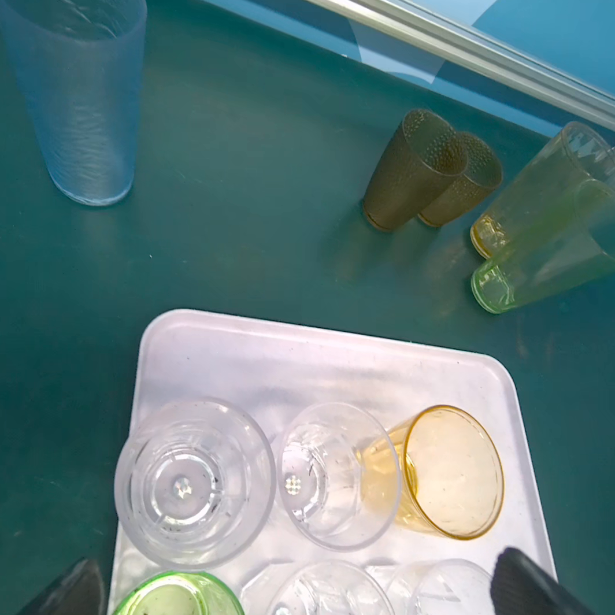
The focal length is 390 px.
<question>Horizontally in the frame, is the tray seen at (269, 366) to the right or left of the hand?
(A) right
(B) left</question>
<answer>B</answer>
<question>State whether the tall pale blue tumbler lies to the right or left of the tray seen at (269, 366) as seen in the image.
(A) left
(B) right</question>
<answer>A</answer>
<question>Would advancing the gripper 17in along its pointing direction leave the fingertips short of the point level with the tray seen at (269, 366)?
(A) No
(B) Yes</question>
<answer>A</answer>
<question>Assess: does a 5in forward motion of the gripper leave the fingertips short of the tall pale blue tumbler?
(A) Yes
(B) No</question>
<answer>A</answer>
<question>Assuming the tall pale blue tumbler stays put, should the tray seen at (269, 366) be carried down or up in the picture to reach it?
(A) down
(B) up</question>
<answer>B</answer>
